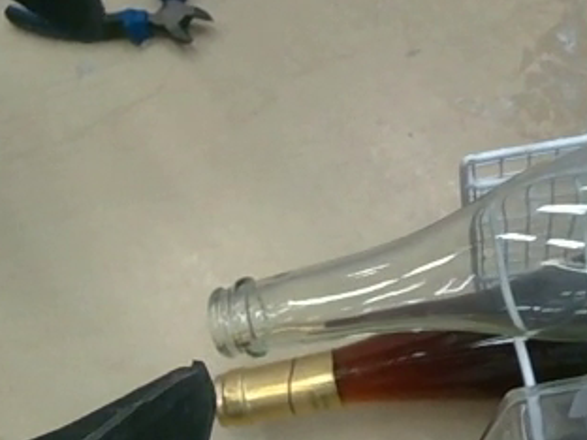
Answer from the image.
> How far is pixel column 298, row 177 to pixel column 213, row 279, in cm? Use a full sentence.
The vector from pixel column 298, row 177 to pixel column 213, row 279 has a length of 8.3 cm.
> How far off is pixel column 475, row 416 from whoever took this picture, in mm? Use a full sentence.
In this image, the depth of pixel column 475, row 416 is roughly 438 mm.
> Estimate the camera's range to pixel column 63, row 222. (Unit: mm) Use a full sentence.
Along the camera's viewing axis, pixel column 63, row 222 is 553 mm out.
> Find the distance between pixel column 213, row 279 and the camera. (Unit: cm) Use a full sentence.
The estimated depth of pixel column 213, row 279 from the camera is 51.2 cm.
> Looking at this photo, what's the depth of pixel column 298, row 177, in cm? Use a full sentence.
In this image, the depth of pixel column 298, row 177 is roughly 53.5 cm.
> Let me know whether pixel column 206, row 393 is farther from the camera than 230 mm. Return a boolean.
false
